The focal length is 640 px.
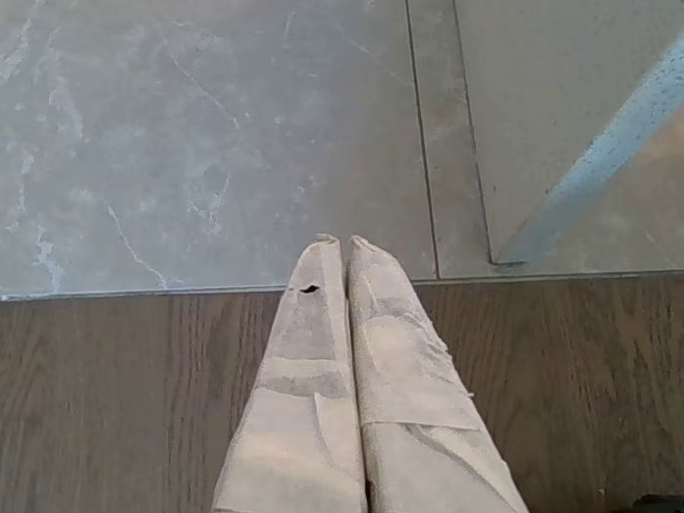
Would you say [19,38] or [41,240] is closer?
[41,240]

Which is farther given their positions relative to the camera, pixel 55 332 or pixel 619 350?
pixel 619 350

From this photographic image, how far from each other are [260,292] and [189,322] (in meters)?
0.085

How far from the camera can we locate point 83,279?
0.697m

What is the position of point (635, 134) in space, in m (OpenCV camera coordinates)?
(0.206, -0.085, 0.480)

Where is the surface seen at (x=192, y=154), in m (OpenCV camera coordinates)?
(-0.182, -0.122, 0.765)

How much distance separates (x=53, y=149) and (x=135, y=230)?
154mm

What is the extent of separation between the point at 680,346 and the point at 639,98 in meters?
0.390

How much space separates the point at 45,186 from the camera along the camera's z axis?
73.5 centimetres

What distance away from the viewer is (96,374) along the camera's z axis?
26.00 inches

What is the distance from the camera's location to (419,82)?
2.695 feet

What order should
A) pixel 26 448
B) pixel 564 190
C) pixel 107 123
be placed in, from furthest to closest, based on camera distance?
pixel 107 123, pixel 26 448, pixel 564 190

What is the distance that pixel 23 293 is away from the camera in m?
0.685

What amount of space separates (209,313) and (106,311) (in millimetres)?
115

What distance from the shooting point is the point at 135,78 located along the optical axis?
0.799 metres

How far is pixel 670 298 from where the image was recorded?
741 mm

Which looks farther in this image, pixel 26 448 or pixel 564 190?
pixel 26 448

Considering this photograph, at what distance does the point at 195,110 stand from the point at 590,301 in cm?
51.4

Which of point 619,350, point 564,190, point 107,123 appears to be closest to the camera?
point 564,190

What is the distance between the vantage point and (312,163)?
77.1 centimetres

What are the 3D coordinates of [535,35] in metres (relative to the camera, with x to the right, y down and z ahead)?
(0.167, -0.193, 0.590)

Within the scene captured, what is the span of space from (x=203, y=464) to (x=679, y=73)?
52.7 centimetres

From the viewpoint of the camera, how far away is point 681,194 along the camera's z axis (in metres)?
0.786
